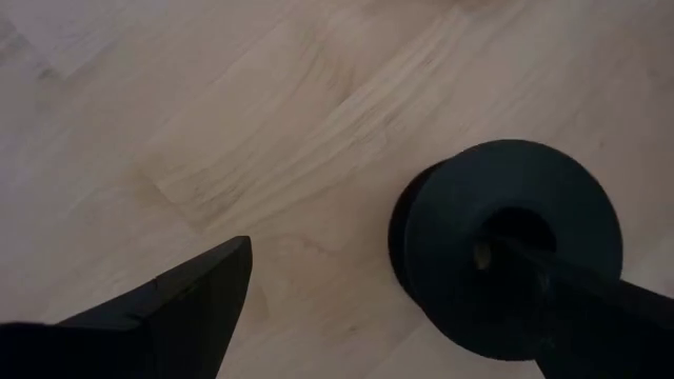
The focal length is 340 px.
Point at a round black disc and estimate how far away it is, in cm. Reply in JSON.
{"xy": [511, 188], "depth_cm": 11.0}
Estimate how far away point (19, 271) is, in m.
0.14
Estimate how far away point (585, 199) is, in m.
0.11
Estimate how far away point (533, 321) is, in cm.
8.4
